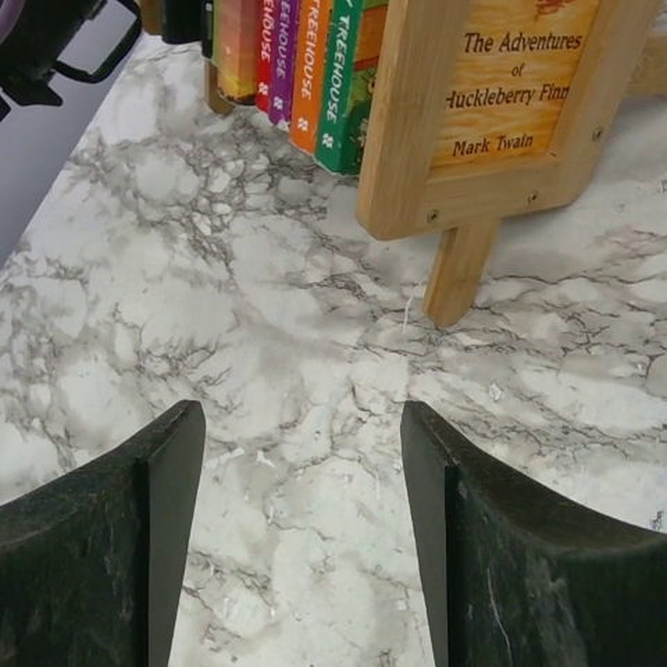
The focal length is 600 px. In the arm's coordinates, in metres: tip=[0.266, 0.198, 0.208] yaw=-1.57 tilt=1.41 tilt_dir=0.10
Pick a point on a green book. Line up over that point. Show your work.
Green book: at (341, 97)
Where the gripper would land: (517, 536)
Error right in the picture ≈ -0.010 m
Error up in the picture ≈ 0.170 m
Picture right, in the arm's axes = (cos(yaw), sin(yaw)) = (cos(-1.57), sin(-1.57)) = (0.001, -1.000)
Picture up, in the arm's axes = (-sin(yaw), cos(yaw)) = (1.000, 0.001)
Move = error right · picture right + error up · picture up = -0.010 · (0.001, -1.000) + 0.170 · (1.000, 0.001) = (0.170, 0.010) m
Target = tip + move = (0.266, 0.198) + (0.170, 0.010) = (0.436, 0.208) m
Length of the move = √(0.170² + 0.010²) = 0.170 m
Lined up before moving (within 0.02 m)? 0.170 ≥ 0.02, so no
